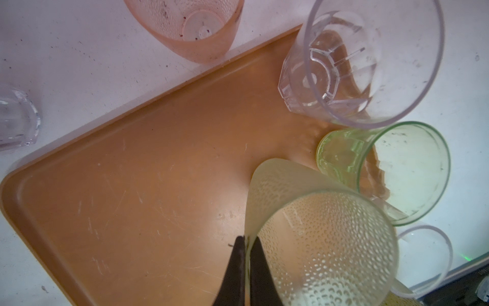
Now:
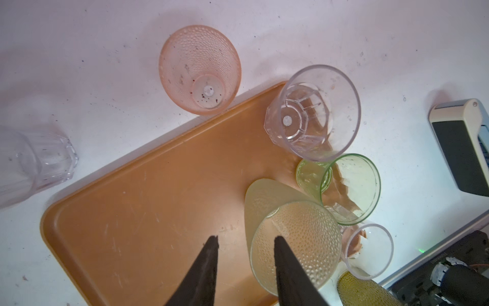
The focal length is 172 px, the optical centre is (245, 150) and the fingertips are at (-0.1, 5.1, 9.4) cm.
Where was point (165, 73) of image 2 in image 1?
out of view
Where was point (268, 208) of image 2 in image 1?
[279, 198]
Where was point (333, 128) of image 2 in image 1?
[381, 85]
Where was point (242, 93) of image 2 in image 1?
[251, 40]
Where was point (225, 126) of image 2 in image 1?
[225, 84]
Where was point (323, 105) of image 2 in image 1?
[368, 52]
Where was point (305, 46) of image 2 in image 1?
out of view
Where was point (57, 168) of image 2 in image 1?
[13, 128]
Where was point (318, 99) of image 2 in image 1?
[362, 42]
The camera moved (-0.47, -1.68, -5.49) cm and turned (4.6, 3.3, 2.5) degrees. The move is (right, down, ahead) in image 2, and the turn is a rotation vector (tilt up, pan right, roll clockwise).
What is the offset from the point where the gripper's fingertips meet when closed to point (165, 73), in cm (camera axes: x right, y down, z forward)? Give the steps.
Match in image 1: out of view, so can't triangulate
Depth ≈ 15.7 cm
Right of the camera ≈ -7.3 cm
Down from the camera ≈ -6.6 cm
From the fingertips = (right, down, depth) − fingertips = (-7.3, -6.6, 15.7) − (-0.1, 5.1, 9.4) = (-7.2, -11.7, 6.3) cm
Between the fingers? no
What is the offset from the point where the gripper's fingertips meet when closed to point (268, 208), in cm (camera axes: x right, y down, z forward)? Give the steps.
Match in image 1: (279, 198)
Lens distortion: small
Corrected for the turn = (279, 198) rotated by (-4.6, -3.3, -2.5) degrees = (272, 211)
Parallax in x = 272 − 268 = 4 px, too small to triangulate
Depth ≈ 13.9 cm
Right of the camera ≈ 1.8 cm
Down from the camera ≈ 4.4 cm
From the fingertips = (right, down, depth) − fingertips = (1.8, 4.4, 13.9) − (-0.1, 5.1, 9.4) = (1.9, -0.7, 4.5) cm
Between the fingers? no
